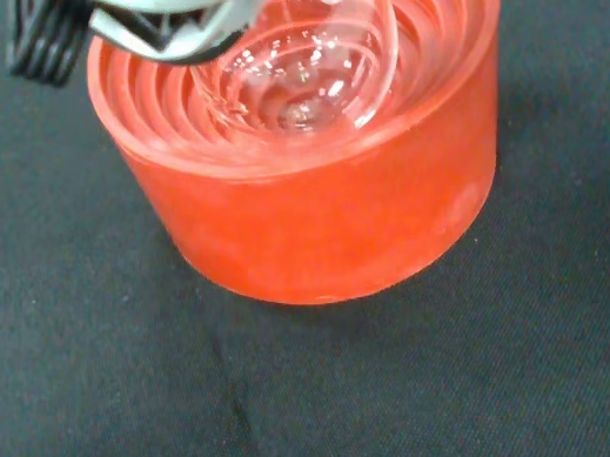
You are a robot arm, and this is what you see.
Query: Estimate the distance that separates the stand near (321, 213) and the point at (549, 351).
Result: That's roughly 5.9 cm.
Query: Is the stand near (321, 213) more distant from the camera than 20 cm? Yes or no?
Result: No
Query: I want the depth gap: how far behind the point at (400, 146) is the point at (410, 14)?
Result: That's about 3.4 cm.
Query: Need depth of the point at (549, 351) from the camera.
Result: Looks like 15.8 cm.
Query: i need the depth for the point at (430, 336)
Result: 16.5 cm.
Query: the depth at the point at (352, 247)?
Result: About 15.9 cm.
